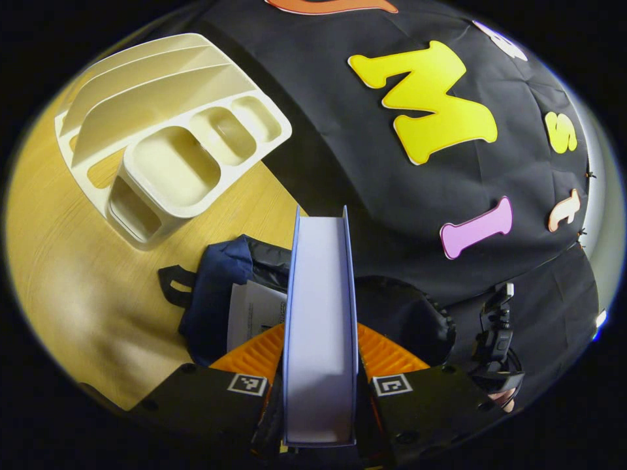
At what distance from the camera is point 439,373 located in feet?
0.184

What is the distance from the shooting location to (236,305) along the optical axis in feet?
0.824

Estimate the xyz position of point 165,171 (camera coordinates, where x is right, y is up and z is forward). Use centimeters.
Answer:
(-13.9, 6.7, 14.8)

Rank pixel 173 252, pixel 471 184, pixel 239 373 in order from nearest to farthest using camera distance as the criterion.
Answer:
1. pixel 239 373
2. pixel 173 252
3. pixel 471 184

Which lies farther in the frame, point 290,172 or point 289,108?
point 290,172

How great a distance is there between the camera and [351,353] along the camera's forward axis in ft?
0.297

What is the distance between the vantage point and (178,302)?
8.49 inches

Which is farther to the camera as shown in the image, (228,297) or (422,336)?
(228,297)

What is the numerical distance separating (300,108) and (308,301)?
0.444m

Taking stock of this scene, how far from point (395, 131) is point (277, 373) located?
51.2 cm

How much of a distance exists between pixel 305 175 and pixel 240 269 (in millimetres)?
325

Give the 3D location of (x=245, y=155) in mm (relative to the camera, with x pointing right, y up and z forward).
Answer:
(-83, 110, 225)

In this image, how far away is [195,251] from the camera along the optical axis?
277 mm

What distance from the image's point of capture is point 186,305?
22.1 cm

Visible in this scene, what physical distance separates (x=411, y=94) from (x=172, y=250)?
56.6 cm

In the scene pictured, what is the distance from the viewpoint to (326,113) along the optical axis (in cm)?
38.1

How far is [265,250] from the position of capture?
1.101 ft

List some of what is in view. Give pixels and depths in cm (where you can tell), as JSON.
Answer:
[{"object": "cream bookshelf", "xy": [169, 130]}, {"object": "schoolbag", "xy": [215, 300], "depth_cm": 25.0}, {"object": "white-covered book", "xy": [254, 313], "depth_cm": 24.2}]
